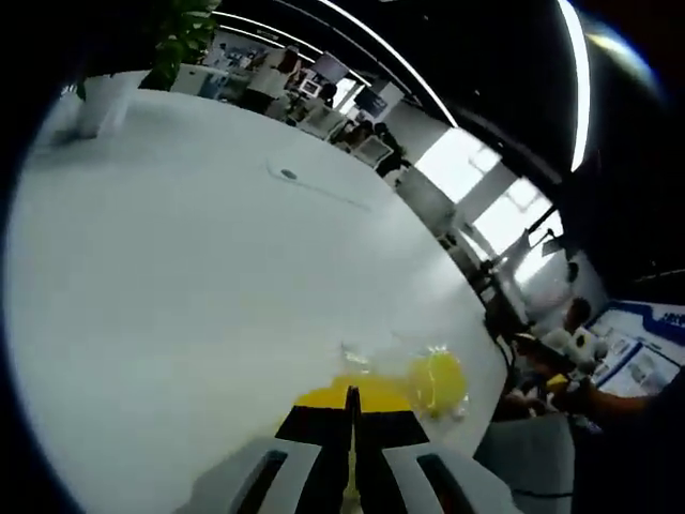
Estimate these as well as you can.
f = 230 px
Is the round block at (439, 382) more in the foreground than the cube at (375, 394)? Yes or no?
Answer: no
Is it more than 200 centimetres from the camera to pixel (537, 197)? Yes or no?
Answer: yes
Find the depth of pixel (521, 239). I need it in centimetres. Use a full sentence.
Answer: Pixel (521, 239) sits 76.7 centimetres from the camera.
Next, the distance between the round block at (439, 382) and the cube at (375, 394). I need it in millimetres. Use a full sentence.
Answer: The round block at (439, 382) and the cube at (375, 394) sit about 164 millimetres from each other.
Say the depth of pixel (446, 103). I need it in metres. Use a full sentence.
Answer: In camera coordinates, pixel (446, 103) has a depth of 3.448 metres.
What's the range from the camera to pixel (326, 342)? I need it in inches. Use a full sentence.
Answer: From where the picture was taken, pixel (326, 342) is about 8.6 inches away.
